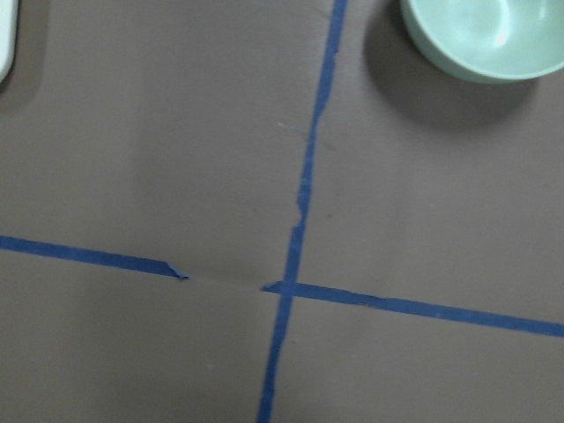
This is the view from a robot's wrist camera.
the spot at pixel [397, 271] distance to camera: 0.30 m
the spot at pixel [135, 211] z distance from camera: 0.29 m
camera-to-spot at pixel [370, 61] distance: 0.30 m
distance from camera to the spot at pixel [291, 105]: 0.30 m
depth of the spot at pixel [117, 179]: 0.29 m
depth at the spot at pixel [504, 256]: 0.30 m
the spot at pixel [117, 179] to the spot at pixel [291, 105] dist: 0.14 m
